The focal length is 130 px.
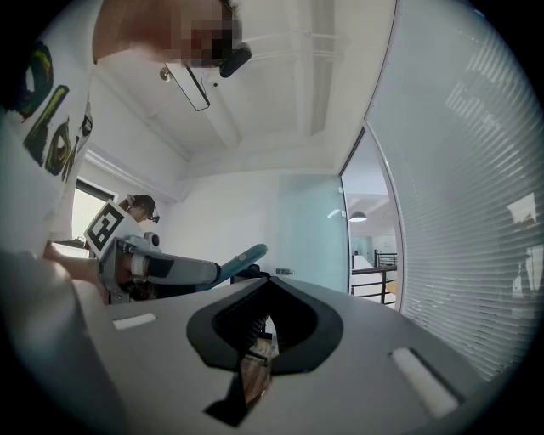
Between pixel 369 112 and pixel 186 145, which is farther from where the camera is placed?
pixel 186 145

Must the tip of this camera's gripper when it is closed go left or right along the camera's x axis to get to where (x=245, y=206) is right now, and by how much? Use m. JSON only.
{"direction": "left", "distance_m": 0.386}

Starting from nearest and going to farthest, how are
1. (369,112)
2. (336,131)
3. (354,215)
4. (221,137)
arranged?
1. (369,112)
2. (336,131)
3. (221,137)
4. (354,215)

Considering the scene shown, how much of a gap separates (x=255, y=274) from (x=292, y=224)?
77.8 centimetres

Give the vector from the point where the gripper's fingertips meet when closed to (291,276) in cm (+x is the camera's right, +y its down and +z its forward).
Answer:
(23.8, 69.9, 137.6)

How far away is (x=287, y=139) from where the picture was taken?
214.0 cm

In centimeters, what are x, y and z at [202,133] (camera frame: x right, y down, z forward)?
(-135.8, -159.8, 207.5)

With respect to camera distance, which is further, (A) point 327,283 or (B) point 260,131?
(B) point 260,131

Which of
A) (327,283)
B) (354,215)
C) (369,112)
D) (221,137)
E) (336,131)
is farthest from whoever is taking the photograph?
(354,215)

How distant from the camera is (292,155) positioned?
2008 millimetres

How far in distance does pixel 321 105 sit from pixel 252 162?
152.4 cm

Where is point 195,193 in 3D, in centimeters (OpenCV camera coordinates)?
(-139.0, -40.1, 209.0)

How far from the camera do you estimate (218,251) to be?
173.4cm

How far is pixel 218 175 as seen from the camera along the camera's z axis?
2.082m

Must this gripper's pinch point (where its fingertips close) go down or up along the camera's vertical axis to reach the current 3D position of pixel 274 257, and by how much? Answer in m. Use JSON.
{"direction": "down", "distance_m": 0.473}

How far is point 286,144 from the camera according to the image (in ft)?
6.915

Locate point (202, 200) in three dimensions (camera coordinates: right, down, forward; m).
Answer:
(-1.176, -0.247, 2.006)

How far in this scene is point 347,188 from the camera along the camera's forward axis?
70.78 inches

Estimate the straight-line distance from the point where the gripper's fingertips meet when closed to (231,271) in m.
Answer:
0.065

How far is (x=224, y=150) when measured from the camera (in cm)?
230.6

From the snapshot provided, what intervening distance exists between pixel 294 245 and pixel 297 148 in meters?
1.628

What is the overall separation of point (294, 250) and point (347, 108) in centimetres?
180.3

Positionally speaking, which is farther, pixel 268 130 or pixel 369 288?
pixel 268 130

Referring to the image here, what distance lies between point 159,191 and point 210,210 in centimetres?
96.5

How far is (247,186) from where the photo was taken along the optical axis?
6.265 ft

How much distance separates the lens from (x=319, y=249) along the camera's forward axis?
4.942 ft

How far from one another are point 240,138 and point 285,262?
7.940 ft
